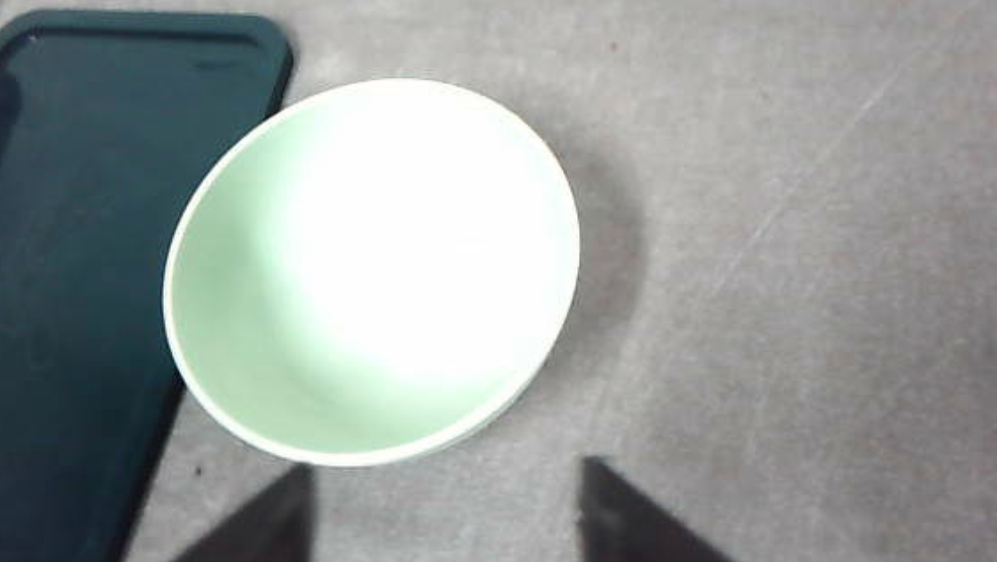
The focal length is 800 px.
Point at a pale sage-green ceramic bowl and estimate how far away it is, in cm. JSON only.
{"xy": [370, 272], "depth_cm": 31.8}
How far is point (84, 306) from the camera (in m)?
0.328
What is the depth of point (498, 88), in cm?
34.1
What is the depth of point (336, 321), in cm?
31.2
